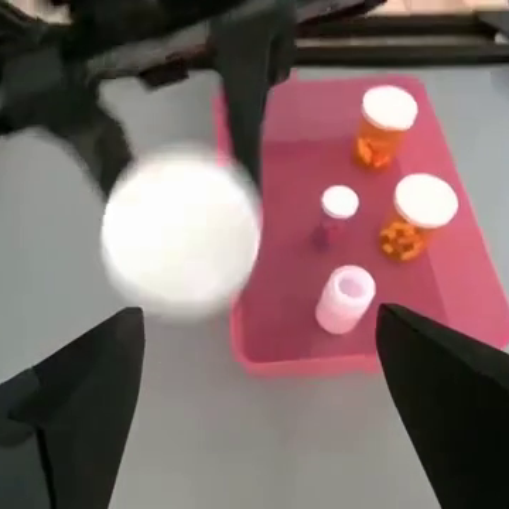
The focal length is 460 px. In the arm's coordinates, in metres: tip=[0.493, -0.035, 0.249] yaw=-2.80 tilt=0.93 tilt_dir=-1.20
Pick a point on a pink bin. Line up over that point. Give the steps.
Pink bin: pixel (478, 318)
Spot straight below the gripper: (258, 470)
Gap right in the image: about 0.158 m
Gap up in the image: about 0.092 m
Image right, in the arm's axes = (cos(yaw), sin(yaw)) = (cos(-2.80), sin(-2.80)) = (-0.942, -0.335)
Image up, in the arm's axes = (-sin(yaw), cos(yaw)) = (0.335, -0.942)
Move = gap right * image right + gap up * image up = 0.158 * (-0.942, -0.335) + 0.092 * (0.335, -0.942) = (-0.118, -0.140) m
New position = tip + move = (0.493, -0.035) + (-0.118, -0.140) = (0.375, -0.175) m
Distance to move = sqrt((-0.118)^2 + (-0.140)^2) = 0.183 m
Already lined up (within 0.02 m)? 0.183 >= 0.02, so no
